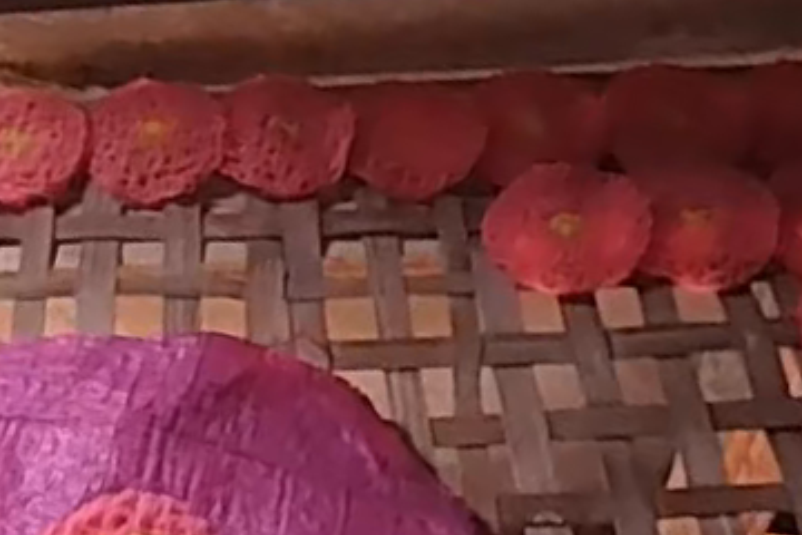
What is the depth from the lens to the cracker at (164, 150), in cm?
73.6
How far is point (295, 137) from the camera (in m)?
0.72
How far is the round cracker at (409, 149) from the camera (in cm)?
72.6
